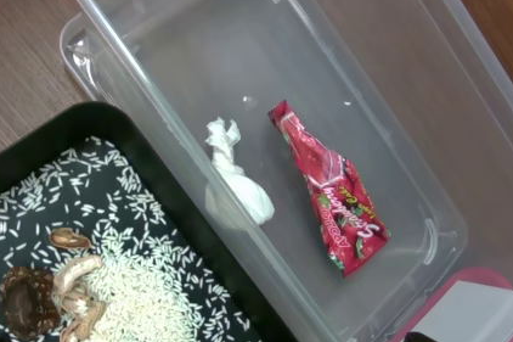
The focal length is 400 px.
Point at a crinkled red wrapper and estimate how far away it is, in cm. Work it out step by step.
Pixel: (330, 195)
Edge pixels: (286, 103), (366, 260)
Size in the image = √((366 - 286)² + (260 - 103)²) = 176 px
True size ≈ 13.0 cm
Distance from the camera = focal length × true size / size in the image = 400 × 13.0 / 176 = 29.5 cm
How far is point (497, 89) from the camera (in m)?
0.237
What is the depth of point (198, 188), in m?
0.211
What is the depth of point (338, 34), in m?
0.309
